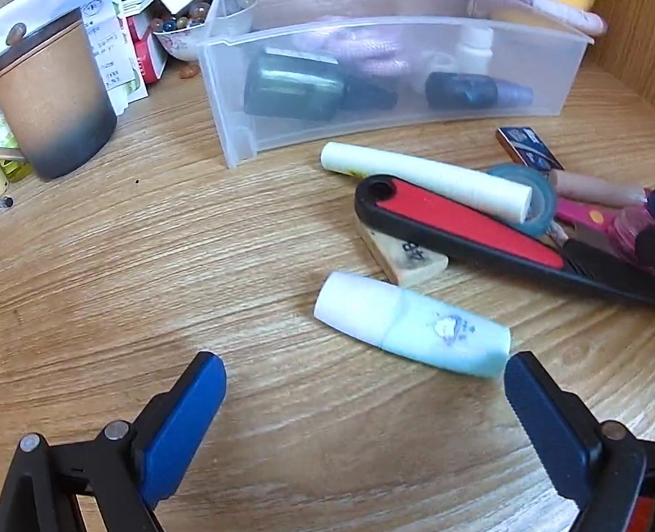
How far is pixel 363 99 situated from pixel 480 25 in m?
0.08

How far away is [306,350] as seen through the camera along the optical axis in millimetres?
131

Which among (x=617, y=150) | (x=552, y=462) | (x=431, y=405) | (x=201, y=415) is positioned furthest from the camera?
(x=617, y=150)

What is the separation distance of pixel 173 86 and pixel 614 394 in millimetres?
391

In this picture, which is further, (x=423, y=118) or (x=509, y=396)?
(x=423, y=118)

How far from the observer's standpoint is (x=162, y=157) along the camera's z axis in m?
0.21

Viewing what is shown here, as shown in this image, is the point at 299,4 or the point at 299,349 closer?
the point at 299,349

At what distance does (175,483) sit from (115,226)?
0.515ft

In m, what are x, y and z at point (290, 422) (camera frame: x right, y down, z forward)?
(-0.014, 0.054, 0.115)

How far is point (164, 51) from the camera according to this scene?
29.6cm

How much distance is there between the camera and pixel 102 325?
0.467 ft

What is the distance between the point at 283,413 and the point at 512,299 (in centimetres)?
10.2

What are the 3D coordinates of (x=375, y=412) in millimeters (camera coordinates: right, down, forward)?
(16, 51, 115)

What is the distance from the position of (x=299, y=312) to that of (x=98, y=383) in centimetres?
9.7

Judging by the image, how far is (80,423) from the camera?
11.4cm

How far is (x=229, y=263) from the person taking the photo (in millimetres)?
158

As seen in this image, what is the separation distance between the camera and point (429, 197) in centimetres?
14.0

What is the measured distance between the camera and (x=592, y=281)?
0.382 ft

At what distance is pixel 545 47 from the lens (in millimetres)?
167

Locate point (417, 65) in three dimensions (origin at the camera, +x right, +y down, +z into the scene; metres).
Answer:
(0.048, -0.113, 0.173)

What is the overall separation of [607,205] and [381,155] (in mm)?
139

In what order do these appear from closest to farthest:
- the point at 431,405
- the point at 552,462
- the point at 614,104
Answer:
the point at 552,462 < the point at 431,405 < the point at 614,104
